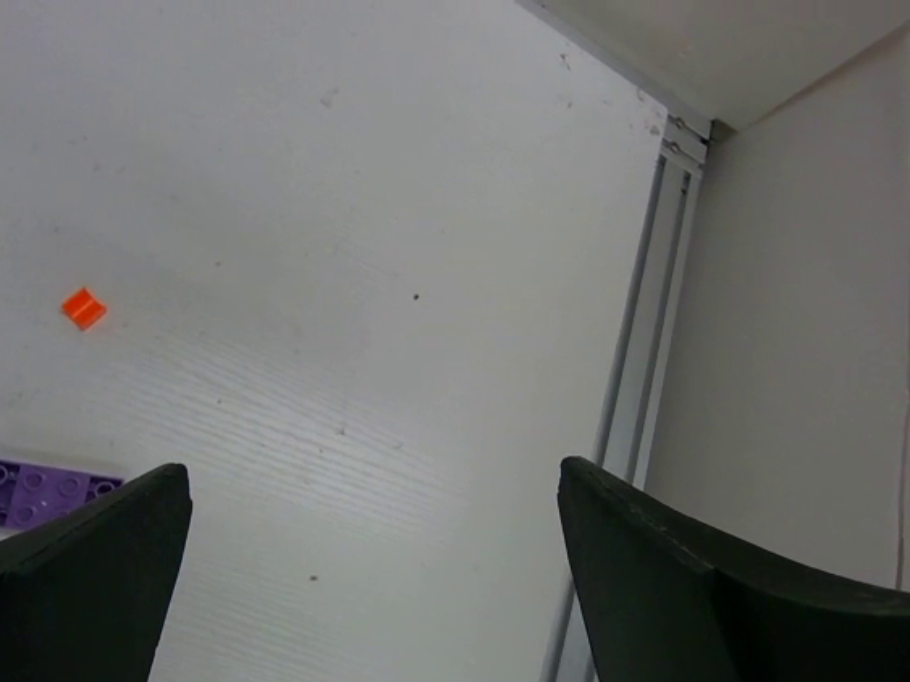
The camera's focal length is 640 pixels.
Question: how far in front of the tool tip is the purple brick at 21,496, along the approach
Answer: Estimated 0.074 meters.

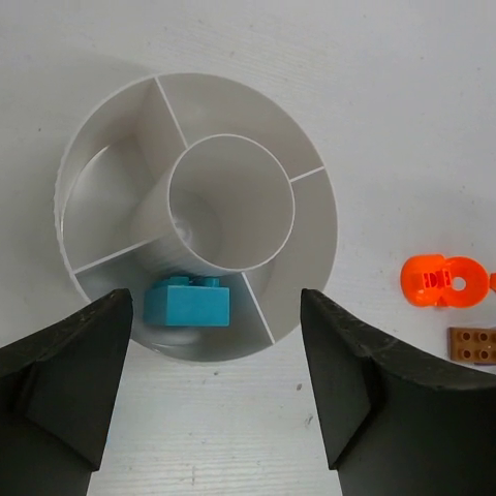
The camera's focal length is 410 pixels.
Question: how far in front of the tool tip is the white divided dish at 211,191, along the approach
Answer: Estimated 0.100 meters.

